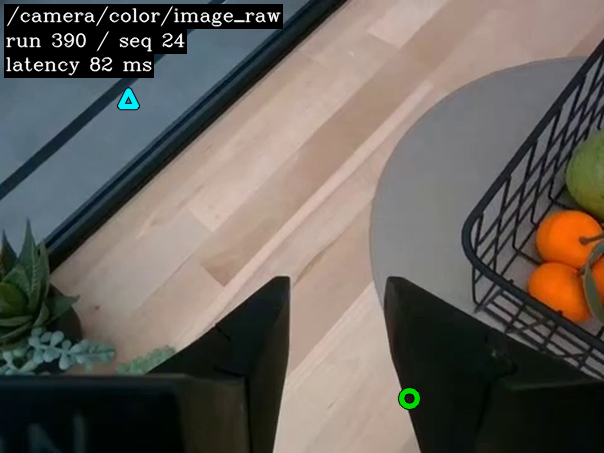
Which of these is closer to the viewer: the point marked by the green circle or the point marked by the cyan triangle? point marked by the green circle
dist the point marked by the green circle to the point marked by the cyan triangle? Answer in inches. 76.5
